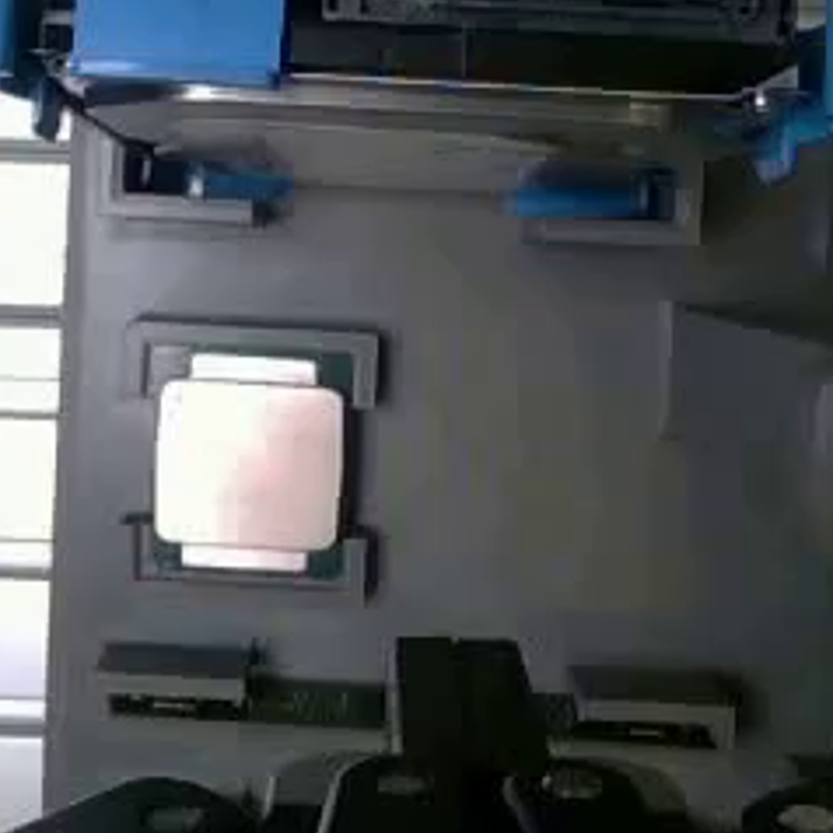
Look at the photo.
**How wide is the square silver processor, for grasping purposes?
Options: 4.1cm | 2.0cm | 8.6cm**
4.1cm

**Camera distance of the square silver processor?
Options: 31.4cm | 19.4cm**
31.4cm

